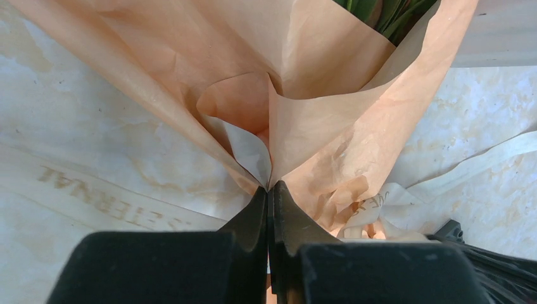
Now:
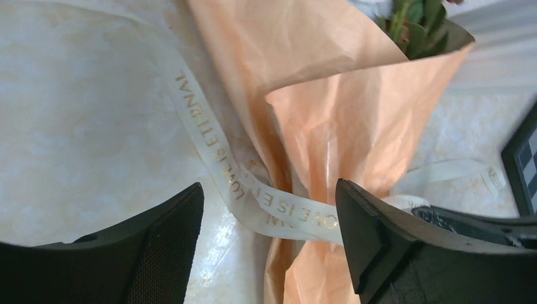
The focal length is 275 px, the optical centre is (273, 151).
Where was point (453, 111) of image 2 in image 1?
[490, 74]
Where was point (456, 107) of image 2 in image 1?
[495, 66]
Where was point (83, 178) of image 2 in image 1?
out of view
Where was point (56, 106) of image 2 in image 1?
out of view
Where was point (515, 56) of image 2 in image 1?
out of view
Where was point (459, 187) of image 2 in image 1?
[496, 168]
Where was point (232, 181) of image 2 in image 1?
hidden
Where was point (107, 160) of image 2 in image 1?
out of view
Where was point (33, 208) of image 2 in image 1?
out of view
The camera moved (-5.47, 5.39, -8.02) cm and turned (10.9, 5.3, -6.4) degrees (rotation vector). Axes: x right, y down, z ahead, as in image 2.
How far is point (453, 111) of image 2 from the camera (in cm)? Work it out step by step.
Match in image 1: (490, 74)
Lens distortion: small
Corrected for the turn = (490, 74) rotated by (-10.9, -5.3, 6.4) degrees = (450, 152)
Parallax in y = 152 − 111 = 41 px
Pixels from centre = 152 − 151 = 1 px
Depth = (focal length × move down − pixels from centre × move ahead) ÷ parallax = (275 × 5.39 − 1 × (-8.02)) ÷ 41 = (1482.25 − (-8.02)) ÷ 41 = 1490.27 ÷ 41 = 36.3 cm
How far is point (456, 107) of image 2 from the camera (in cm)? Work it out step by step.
Match in image 1: (495, 66)
Lens distortion: small
Corrected for the turn = (495, 66) rotated by (-10.9, -5.3, 6.4) degrees = (455, 146)
Parallax in y = 146 − 107 = 39 px
Pixels from centre = 146 − 151 = -5 px
Depth = (focal length × move down − pixels from centre × move ahead) ÷ parallax = (275 × 5.39 − (-5) × (-8.02)) ÷ 39 = (1482.25 − 40.1) ÷ 39 = 1442.15 ÷ 39 = 37.0 cm
